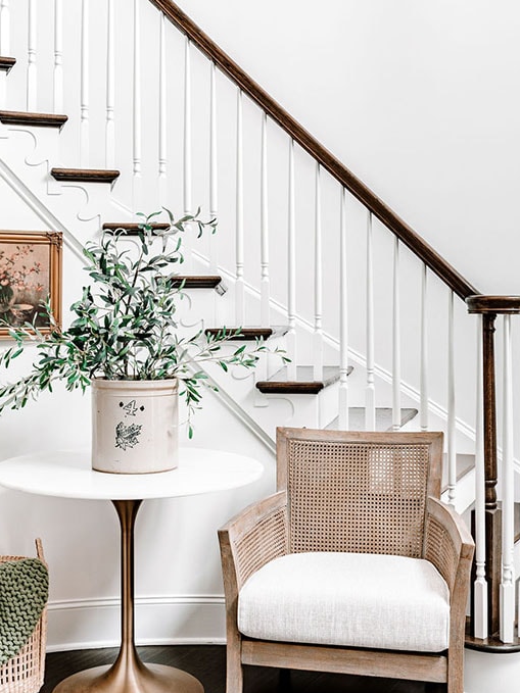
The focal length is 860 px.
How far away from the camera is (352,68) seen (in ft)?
13.1

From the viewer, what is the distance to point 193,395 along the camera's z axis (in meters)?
2.61

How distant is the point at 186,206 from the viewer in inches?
121

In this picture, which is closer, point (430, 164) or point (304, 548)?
point (304, 548)

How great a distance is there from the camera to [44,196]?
9.62 feet

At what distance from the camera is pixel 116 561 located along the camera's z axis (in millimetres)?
3072

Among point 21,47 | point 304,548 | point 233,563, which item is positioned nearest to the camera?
point 233,563

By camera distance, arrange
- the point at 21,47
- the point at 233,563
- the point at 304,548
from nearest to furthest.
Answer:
1. the point at 233,563
2. the point at 304,548
3. the point at 21,47

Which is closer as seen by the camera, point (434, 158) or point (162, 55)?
point (162, 55)

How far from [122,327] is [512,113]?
218 centimetres

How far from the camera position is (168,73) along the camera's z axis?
13.3ft

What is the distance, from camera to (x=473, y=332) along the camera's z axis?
12.6 feet

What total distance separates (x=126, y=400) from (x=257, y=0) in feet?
7.97

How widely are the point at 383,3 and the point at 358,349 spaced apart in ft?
5.11

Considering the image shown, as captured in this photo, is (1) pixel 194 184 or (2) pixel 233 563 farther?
(1) pixel 194 184

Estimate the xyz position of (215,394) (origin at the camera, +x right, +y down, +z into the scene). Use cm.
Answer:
(-16, 17, 309)

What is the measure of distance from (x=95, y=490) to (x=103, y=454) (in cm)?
25

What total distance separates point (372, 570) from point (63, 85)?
8.55 ft

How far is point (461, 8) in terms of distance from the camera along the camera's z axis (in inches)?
152

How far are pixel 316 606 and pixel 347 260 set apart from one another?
82.7 inches

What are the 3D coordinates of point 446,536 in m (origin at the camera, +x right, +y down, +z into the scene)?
(0.53, 0.54, 2.47)

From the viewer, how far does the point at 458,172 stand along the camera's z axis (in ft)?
12.6

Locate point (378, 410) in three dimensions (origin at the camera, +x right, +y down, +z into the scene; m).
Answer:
(0.49, 0.27, 3.62)
